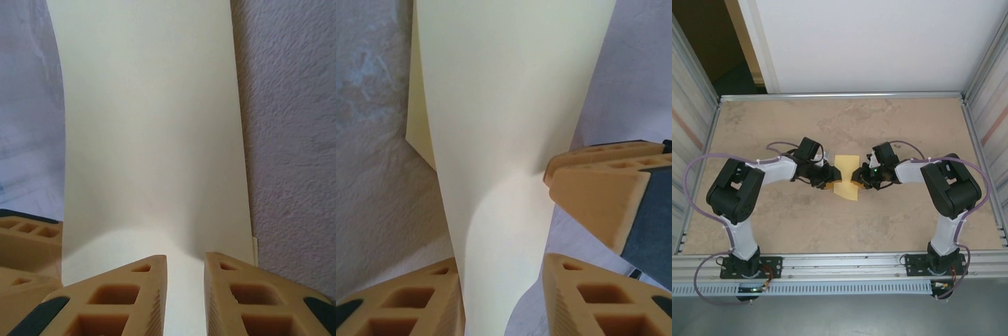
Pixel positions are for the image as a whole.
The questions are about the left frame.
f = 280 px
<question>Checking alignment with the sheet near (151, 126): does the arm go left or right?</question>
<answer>left</answer>
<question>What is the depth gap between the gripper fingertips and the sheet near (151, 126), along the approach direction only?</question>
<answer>1.8 cm</answer>
